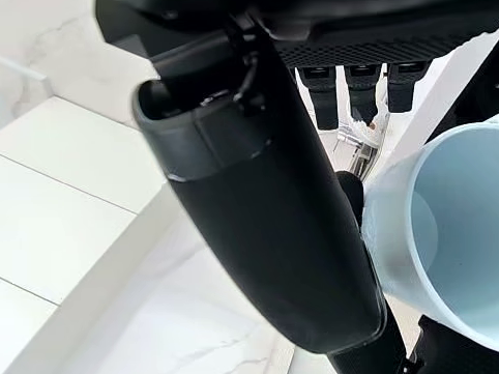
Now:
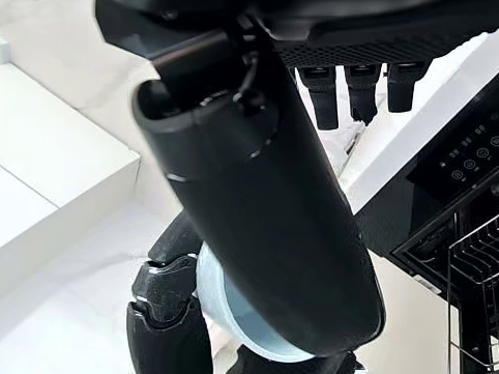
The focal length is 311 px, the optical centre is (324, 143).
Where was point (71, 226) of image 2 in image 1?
[151, 228]
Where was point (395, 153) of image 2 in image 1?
[446, 87]
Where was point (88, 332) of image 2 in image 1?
[190, 314]
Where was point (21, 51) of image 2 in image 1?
[60, 82]
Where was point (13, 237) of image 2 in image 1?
[107, 247]
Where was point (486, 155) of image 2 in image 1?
out of view
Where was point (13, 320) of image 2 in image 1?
[125, 317]
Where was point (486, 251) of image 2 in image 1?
out of view
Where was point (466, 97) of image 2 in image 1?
out of view
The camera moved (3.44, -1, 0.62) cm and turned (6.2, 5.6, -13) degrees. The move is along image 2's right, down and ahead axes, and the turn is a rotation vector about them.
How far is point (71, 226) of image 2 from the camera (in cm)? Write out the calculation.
Same point in image 1: (151, 228)
Lens distortion: small
With the camera's turn undone = (151, 228) rotated by (-6.2, -5.6, 13) degrees = (82, 223)
Shift in x = 82 - 71 = 11 px
Pixels from centre = 82 - 324 = -242 px
Depth = (focal length * move right - pixels from centre * move ahead) / shift = (311 * 3.44 - (-242) * 0.62) / 11 = (1069.84 - (-150.04)) / 11 = 1219.88 / 11 = 110.9 cm
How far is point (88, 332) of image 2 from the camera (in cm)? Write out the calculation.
Same point in image 1: (190, 314)
Lens distortion: small
With the camera's turn undone = (190, 314) rotated by (-6.2, -5.6, 13) degrees = (97, 328)
Shift in x = 97 - 88 = 9 px, too small to triangulate
Estimated depth: about 106.5 cm
